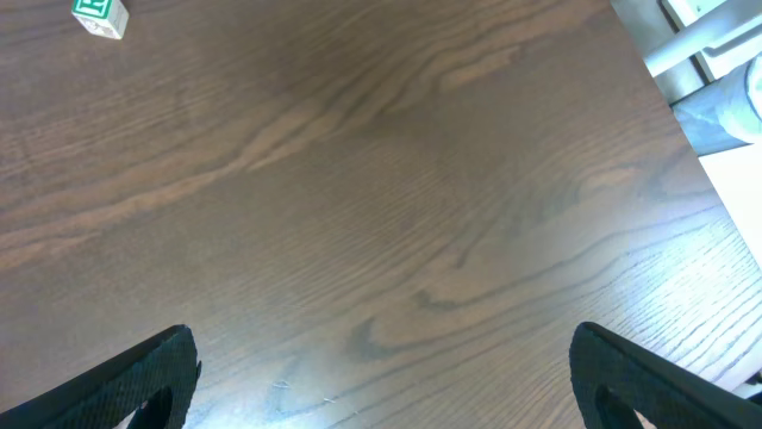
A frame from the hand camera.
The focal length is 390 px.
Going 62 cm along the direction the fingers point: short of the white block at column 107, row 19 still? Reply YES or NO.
NO
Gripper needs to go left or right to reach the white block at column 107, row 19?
left
